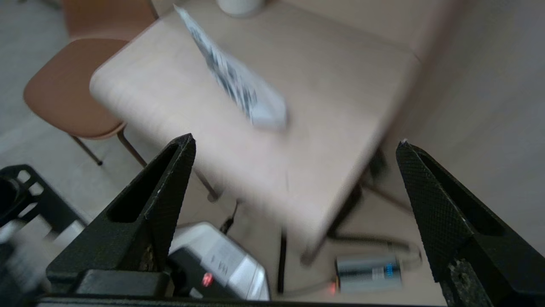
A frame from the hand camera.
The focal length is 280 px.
From the lens, the surface at (325, 28) is about 52.2 centimetres away.
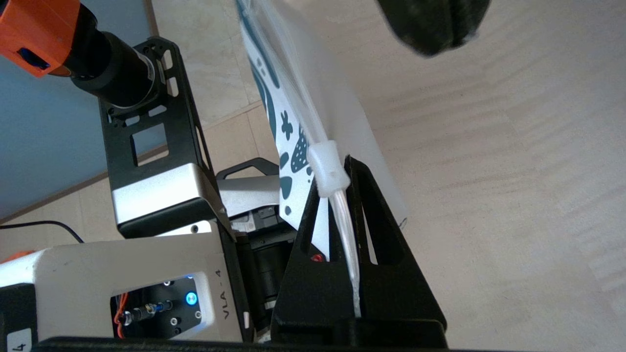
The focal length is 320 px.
From the lens, the surface at (24, 138) is about 89.8 centimetres away.
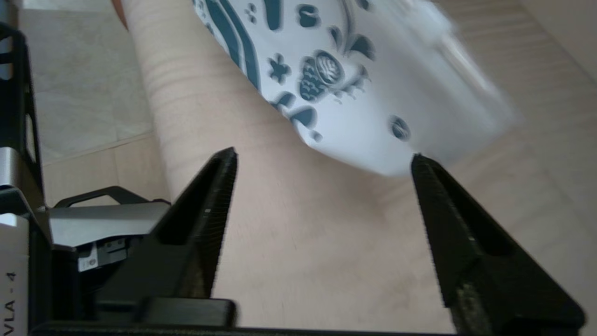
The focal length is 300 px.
From the lens, the surface at (252, 195) is about 19.0 centimetres away.
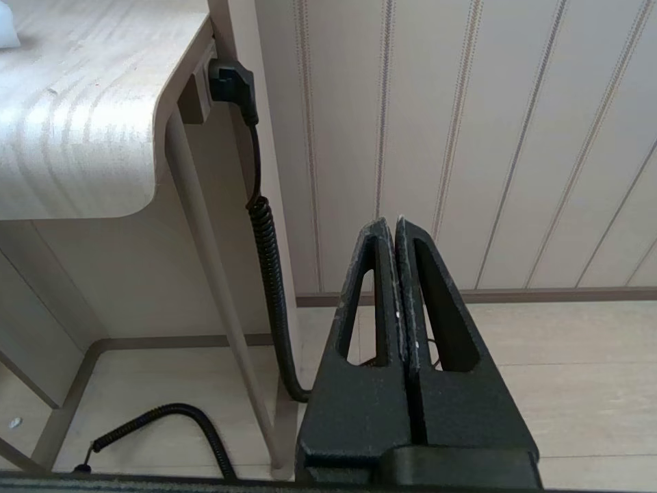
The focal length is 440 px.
From the lens, the surface at (607, 262) is about 102.3 centimetres away.
